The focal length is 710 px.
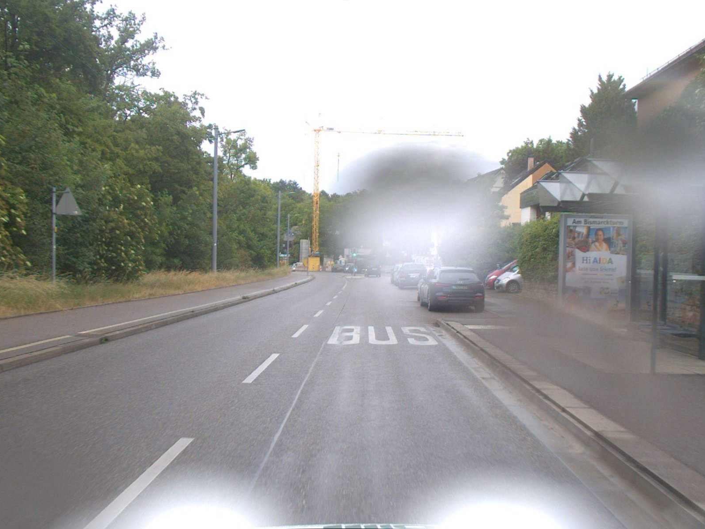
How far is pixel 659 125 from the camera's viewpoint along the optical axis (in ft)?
50.9

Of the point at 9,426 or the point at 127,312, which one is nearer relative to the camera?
the point at 9,426

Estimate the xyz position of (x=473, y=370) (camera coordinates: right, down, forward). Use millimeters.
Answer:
(1783, 1495, 10544)

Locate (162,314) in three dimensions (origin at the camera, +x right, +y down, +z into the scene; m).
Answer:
(-5.12, 1.29, 19.14)

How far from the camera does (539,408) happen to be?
7.63 m

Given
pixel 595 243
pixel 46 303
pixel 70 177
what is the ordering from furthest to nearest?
pixel 70 177, pixel 46 303, pixel 595 243

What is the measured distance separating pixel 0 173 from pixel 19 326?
607 centimetres

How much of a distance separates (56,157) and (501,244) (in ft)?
97.8

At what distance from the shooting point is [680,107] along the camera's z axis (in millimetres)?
16981

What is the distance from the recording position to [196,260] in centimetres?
4198

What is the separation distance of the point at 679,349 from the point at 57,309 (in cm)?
1459

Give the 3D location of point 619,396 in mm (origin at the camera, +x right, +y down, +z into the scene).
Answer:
(2780, 1304, 7461)

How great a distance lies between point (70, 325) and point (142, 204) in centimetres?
1508

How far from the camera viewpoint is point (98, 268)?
2689cm

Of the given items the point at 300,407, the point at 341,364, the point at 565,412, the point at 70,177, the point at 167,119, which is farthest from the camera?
the point at 167,119

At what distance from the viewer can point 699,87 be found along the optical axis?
16814 millimetres

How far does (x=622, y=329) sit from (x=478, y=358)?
3.10m

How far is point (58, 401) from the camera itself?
7.44 meters

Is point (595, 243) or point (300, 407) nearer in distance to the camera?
point (300, 407)

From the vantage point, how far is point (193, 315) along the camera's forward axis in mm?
20114

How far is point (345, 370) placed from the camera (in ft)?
33.7

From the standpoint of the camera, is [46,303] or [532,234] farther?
[532,234]

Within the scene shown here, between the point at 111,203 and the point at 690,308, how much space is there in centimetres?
2122
